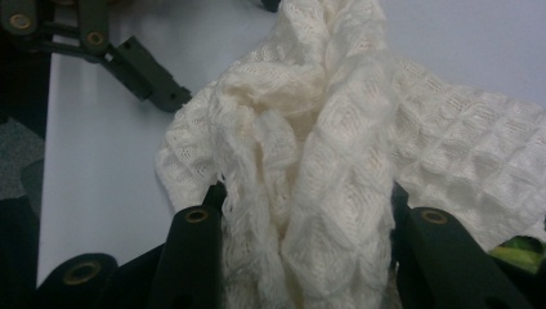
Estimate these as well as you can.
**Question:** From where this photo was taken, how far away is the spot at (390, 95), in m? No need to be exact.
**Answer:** 0.08 m.

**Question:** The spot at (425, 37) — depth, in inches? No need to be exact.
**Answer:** Close to 7 in.

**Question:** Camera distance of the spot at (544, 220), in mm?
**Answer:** Roughly 85 mm from the viewpoint.

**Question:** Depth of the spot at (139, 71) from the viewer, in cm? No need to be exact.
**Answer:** Maybe 12 cm.

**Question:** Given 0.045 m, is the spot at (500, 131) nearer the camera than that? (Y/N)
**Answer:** N.

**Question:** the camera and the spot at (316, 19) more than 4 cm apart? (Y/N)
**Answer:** Y.

